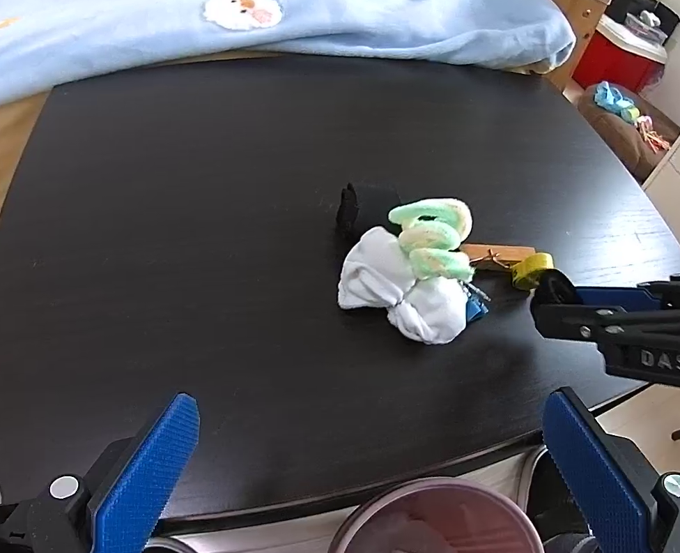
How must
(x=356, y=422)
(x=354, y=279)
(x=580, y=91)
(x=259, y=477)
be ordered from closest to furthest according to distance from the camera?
(x=259, y=477), (x=356, y=422), (x=354, y=279), (x=580, y=91)

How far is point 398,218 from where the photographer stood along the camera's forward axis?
0.704 feet

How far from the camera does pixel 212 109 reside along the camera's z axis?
33.2 cm

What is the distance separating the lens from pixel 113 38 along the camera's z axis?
34.2cm

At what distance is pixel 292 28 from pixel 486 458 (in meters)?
0.411

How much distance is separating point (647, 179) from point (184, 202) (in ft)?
3.858

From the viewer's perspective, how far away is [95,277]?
0.229m

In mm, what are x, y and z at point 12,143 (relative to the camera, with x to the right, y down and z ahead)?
(-379, -151, 369)

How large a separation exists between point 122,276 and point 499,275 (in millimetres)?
238

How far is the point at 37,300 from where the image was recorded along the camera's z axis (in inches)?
8.42

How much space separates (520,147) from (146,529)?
1.302ft

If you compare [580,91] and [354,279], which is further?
[580,91]

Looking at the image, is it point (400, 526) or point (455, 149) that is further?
point (400, 526)

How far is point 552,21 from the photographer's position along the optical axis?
1.346 feet

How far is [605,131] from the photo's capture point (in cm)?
110.1

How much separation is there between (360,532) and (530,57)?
0.614 meters

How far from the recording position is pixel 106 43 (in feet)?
1.115

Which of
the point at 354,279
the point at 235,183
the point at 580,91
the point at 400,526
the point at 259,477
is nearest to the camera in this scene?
the point at 259,477

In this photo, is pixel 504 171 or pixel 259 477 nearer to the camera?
pixel 259 477

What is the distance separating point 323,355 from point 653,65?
5.839 ft

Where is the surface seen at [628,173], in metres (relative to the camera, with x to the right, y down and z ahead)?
(0.309, -0.112, 0.378)

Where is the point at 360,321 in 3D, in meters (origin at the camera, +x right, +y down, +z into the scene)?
(0.011, 0.025, 0.238)

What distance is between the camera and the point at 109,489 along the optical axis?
0.230 feet
